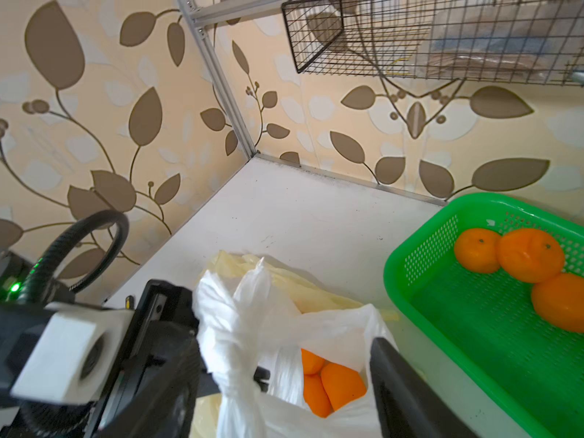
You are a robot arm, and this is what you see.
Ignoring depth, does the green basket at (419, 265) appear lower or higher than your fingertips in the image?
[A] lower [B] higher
[B] higher

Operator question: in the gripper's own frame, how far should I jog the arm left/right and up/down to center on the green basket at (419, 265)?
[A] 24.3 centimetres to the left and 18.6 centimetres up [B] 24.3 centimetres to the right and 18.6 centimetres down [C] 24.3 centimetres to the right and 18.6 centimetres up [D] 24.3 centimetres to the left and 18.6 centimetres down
[B] 24.3 centimetres to the right and 18.6 centimetres down

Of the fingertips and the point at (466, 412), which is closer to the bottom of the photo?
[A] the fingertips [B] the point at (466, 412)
[B] the point at (466, 412)

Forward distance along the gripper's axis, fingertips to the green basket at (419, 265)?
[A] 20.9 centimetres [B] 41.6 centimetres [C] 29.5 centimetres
[C] 29.5 centimetres

